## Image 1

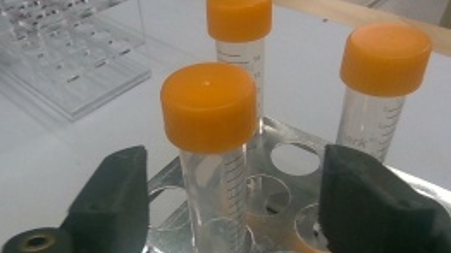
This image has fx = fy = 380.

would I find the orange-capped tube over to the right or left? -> right
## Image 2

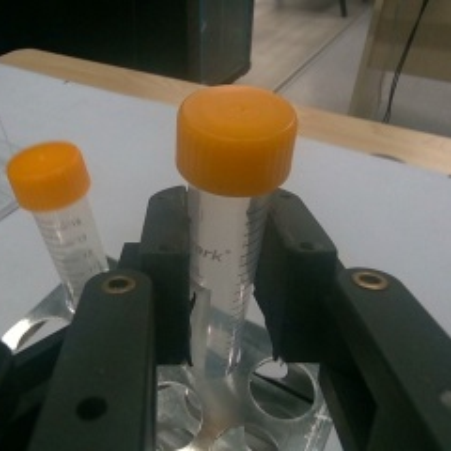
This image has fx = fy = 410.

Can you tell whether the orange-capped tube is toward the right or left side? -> left
